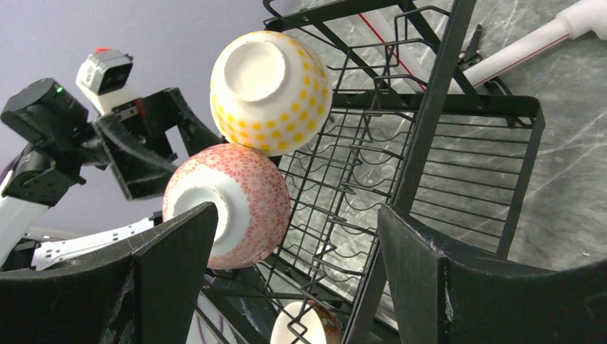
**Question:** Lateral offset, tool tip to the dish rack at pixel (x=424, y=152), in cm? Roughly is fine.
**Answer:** 7 cm to the right.

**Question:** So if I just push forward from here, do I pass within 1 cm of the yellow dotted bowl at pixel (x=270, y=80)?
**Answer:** no

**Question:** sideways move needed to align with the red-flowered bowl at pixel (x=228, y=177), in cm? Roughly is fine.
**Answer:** Roughly 6 cm to the left for the red-flowered bowl at pixel (x=228, y=177).

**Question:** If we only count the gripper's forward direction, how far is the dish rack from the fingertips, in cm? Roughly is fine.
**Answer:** About 4 cm along the axis.

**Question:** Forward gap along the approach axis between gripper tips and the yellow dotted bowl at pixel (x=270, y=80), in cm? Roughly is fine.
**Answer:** Around 13 cm forward.

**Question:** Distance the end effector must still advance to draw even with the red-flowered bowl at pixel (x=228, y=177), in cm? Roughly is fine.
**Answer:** Around 7 cm to go.

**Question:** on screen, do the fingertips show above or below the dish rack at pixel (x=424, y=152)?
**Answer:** The fingertips appear below the dish rack at pixel (x=424, y=152) in the frame.

